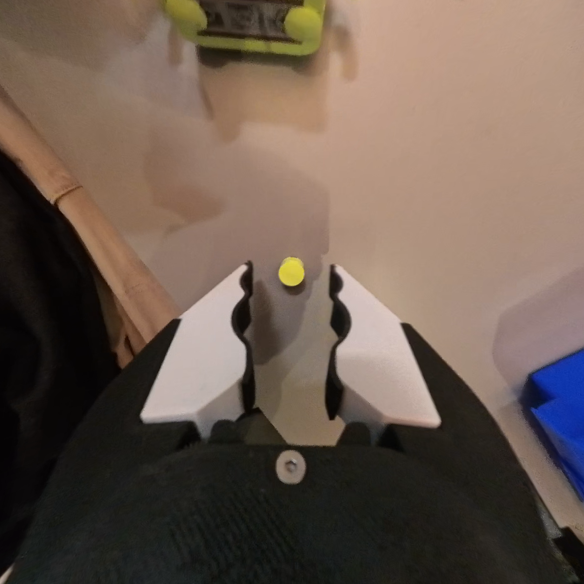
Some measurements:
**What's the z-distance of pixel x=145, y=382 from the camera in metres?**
0.071 m from the camera.

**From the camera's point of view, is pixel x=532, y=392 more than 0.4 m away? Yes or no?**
no

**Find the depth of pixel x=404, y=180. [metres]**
0.151 m or so.

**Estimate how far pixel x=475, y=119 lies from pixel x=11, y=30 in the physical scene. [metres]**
They're about 0.244 m apart.

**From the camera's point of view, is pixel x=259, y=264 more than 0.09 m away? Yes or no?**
yes

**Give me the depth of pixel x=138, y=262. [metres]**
Around 0.185 m.

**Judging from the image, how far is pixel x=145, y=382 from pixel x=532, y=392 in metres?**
roughly 0.273 m

